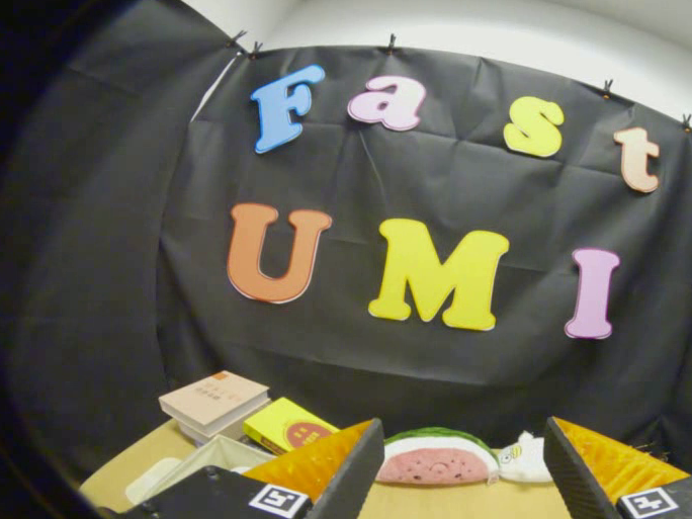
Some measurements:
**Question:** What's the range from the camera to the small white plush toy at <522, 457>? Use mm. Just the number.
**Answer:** 496

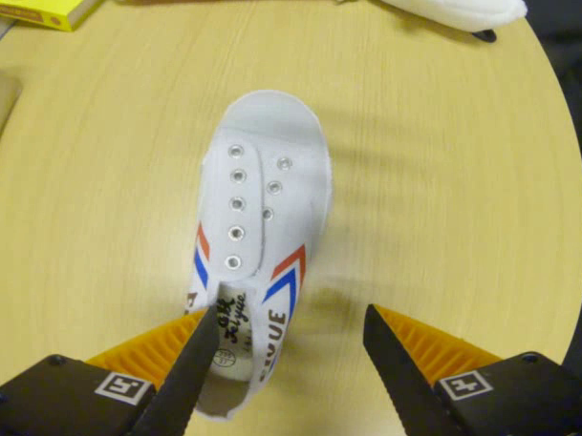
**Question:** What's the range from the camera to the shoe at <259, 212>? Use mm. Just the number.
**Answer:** 175

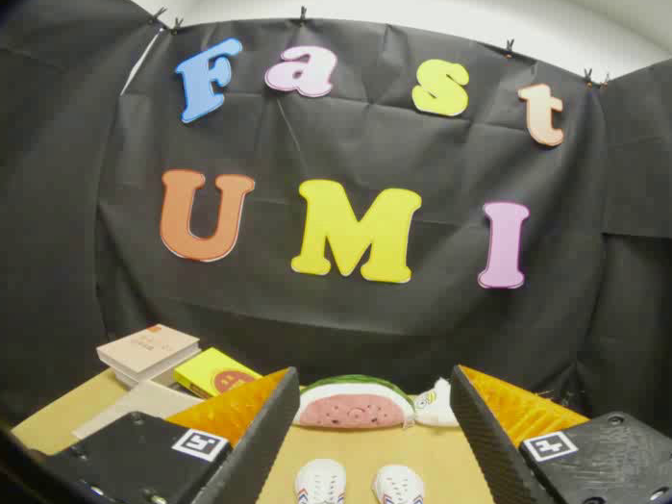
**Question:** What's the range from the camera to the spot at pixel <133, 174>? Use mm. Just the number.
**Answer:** 919

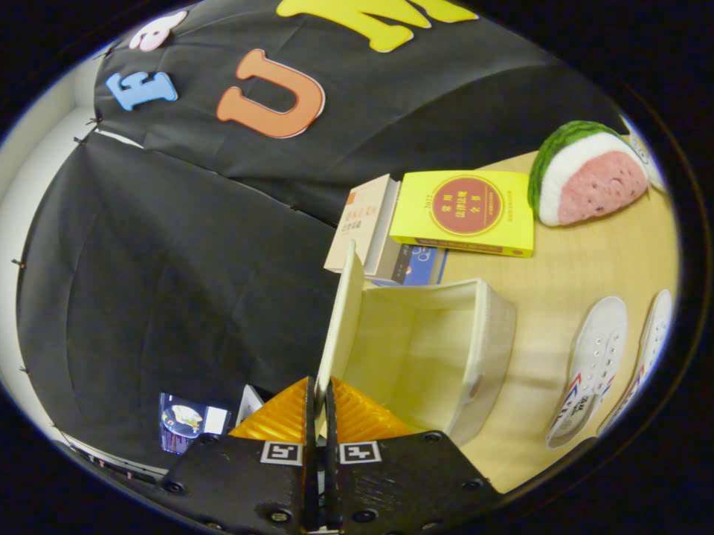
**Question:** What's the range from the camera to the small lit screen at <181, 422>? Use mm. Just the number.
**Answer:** 554

